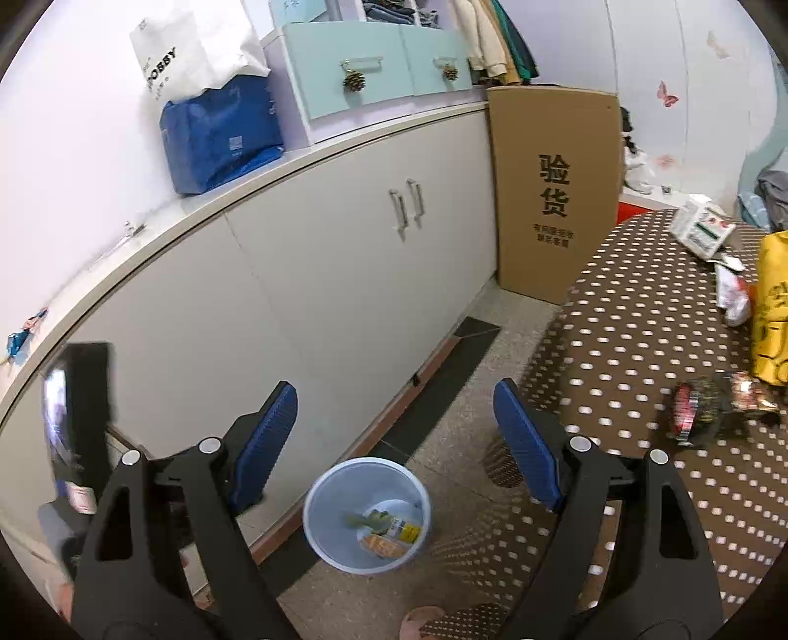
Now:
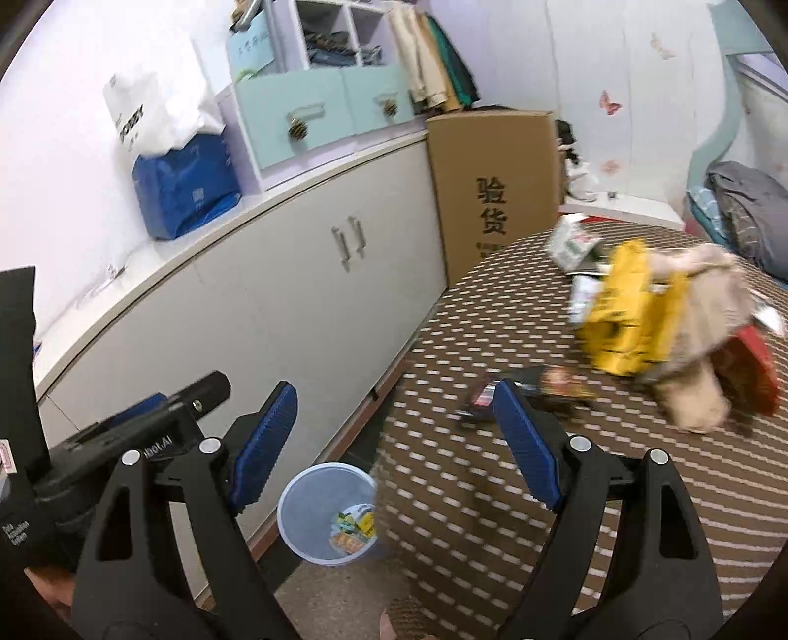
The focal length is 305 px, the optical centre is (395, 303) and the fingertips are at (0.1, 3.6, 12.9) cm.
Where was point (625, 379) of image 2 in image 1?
[776, 390]
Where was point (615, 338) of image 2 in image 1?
[764, 341]
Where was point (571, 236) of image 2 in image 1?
[701, 218]
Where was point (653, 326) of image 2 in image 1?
out of view
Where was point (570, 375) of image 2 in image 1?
[752, 384]
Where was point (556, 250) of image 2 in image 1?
[683, 233]
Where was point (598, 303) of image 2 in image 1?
[774, 298]
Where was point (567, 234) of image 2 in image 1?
[694, 216]
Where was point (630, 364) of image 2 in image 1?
[779, 372]
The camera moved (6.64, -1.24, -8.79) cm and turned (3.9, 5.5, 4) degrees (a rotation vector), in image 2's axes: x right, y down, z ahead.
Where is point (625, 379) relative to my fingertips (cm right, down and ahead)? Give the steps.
Same point in image 1: (776, 390)
Lens distortion: too large to triangulate
Depth by eye ≈ 16.5 cm
Right of the camera ≈ 16.3 cm
Down from the camera ≈ 5.4 cm
From the fingertips = (right, down, depth) - fingertips = (16.3, 5.4, 16.5) - (0.1, 3.6, 12.9) = (16.2, 1.8, 3.6) cm
Would the fingertips close on that exact spot? no
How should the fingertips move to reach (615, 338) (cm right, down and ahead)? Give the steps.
Same point in image 1: (764, 341)
Lens distortion: too large to triangulate
Depth by eye ≈ 18.4 cm
Right of the camera ≈ 16.5 cm
Down from the camera ≈ 2.6 cm
From the fingertips = (right, down, depth) - fingertips = (16.5, 2.6, 18.4) - (0.1, 3.6, 12.9) = (16.4, -1.0, 5.5) cm
Would the fingertips close on that exact spot? no
